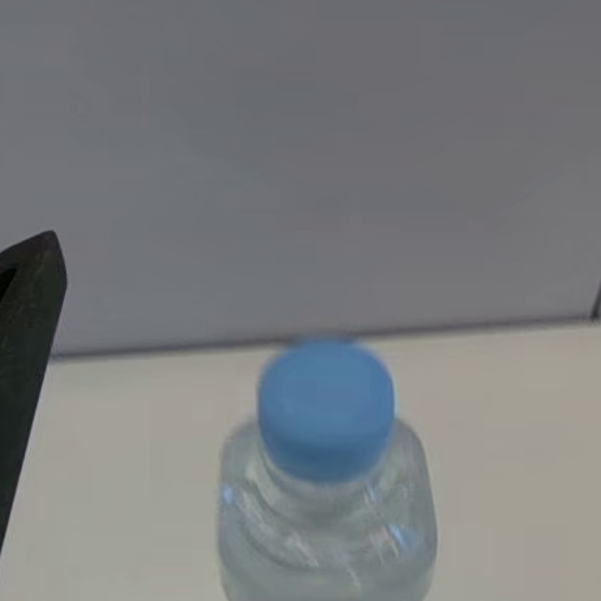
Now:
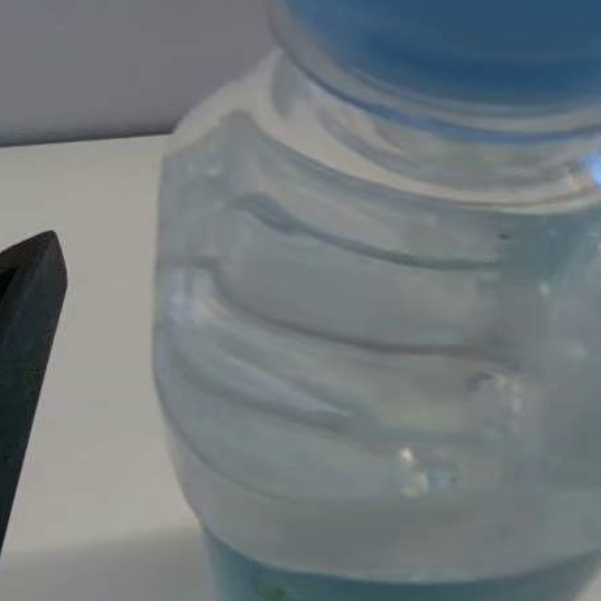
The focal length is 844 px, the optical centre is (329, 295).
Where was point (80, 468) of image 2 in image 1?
[169, 575]
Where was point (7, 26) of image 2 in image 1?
[129, 289]
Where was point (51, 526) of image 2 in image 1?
out of view
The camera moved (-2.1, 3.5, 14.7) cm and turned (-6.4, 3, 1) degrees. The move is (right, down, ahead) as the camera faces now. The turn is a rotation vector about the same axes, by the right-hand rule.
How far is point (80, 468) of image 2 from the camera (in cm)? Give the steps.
Match in image 1: (169, 575)
Lens distortion: small
Without the rotation = (169, 575) rotated by (6.4, -3, -1) degrees = (132, 479)
Shift in x = 132 - 80 = 52 px
Pixels from centre = 132 - 329 = -197 px
Depth = (focal length * move right - pixels from centre * move ahead) / shift = (844 * (-2.1) - (-197) * 14.7) / 52 = (-1772.4 - (-2895.9)) / 52 = 1123.5 / 52 = 21.6 cm
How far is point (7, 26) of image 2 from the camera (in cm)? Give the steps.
Match in image 1: (129, 289)
Lens distortion: small
Without the rotation = (129, 289) rotated by (6.4, -3, -1) degrees = (79, 197)
Shift in y = 197 - 26 = 171 px
Pixels from centre = 197 - 295 = -98 px
Depth = (focal length * move down - pixels from centre * move ahead) / shift = (844 * 3.5 - (-98) * 14.7) / 171 = (2954 - (-1440.6)) / 171 = 4394.6 / 171 = 25.7 cm
